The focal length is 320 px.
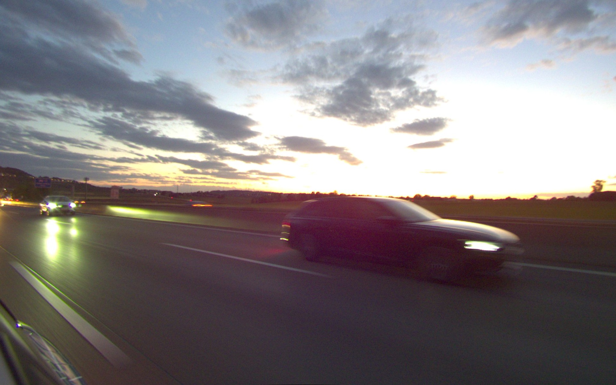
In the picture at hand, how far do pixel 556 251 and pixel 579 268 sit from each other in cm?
81

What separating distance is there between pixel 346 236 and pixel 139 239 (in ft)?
27.0

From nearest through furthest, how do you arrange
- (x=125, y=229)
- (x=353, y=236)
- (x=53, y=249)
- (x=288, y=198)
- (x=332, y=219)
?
(x=353, y=236) → (x=332, y=219) → (x=288, y=198) → (x=53, y=249) → (x=125, y=229)

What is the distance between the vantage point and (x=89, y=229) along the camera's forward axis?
14.9m

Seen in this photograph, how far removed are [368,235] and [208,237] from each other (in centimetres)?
723

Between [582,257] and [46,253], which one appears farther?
[46,253]

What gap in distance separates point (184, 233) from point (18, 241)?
5.36m

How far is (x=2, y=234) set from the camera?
44.5 feet

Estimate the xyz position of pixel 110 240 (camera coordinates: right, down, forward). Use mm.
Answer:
(-6767, 1669, 11223)

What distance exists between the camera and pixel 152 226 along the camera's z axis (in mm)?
16466

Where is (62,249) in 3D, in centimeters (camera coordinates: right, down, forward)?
(-697, 164, 929)

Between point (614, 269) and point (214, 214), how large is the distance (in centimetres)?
1470

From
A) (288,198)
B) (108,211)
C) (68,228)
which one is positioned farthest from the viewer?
(108,211)

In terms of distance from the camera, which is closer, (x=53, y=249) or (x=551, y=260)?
(x=551, y=260)

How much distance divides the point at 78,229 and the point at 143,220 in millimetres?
5989

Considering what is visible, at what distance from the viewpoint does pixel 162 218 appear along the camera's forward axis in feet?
65.3

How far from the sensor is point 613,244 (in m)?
6.64

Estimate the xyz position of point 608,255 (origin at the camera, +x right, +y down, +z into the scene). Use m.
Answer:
(6.32, 1.29, 6.63)

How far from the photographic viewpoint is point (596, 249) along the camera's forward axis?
6.83m

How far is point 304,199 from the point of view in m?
8.34

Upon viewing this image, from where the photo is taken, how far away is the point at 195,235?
41.2ft

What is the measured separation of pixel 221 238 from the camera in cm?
1158

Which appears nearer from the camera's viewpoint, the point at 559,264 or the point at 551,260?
the point at 559,264
